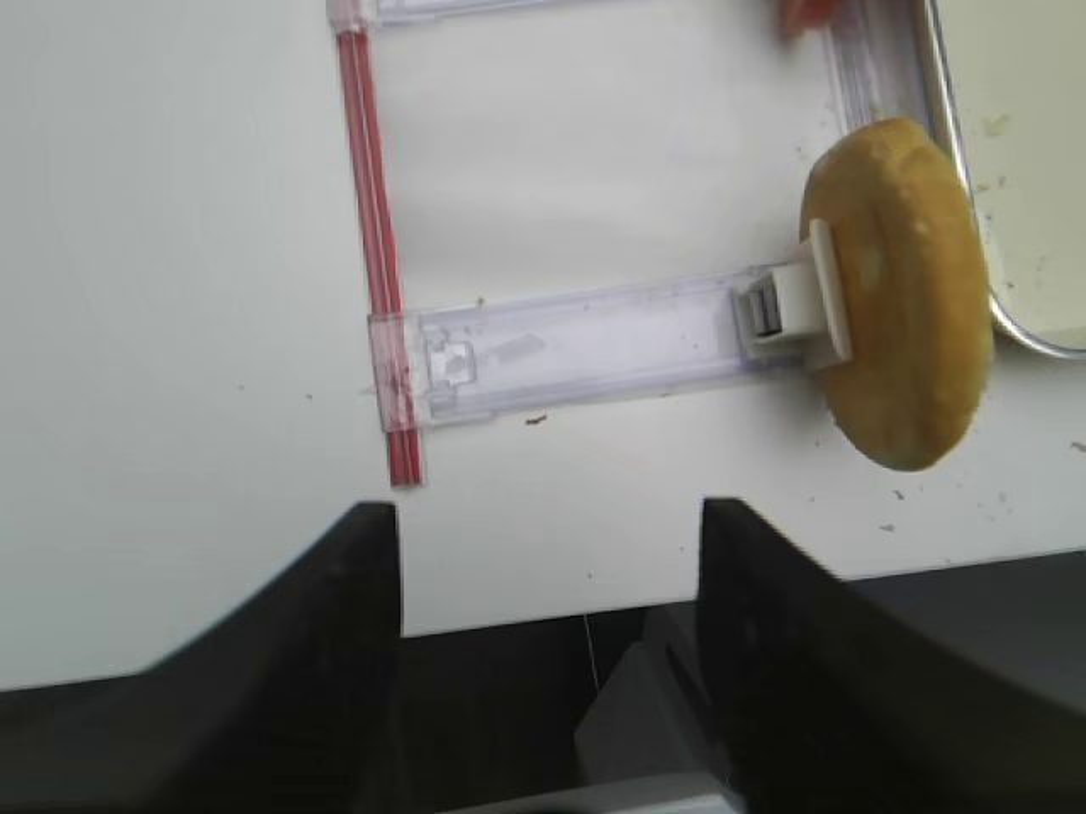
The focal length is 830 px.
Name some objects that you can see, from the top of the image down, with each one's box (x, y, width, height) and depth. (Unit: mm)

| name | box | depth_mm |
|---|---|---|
| metal tray | [913, 0, 173, 361] | 264 |
| clear plastic strip | [830, 0, 54, 132] | 283 |
| red object | [336, 31, 87, 456] | 284 |
| white plastic clip | [738, 220, 114, 150] | 232 |
| clear plastic strip | [370, 266, 433, 165] | 276 |

